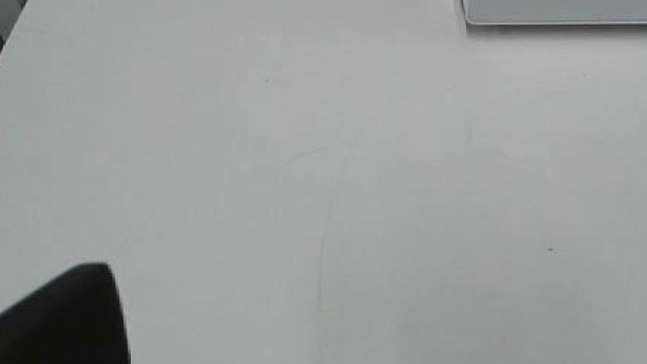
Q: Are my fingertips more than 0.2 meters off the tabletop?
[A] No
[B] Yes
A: B
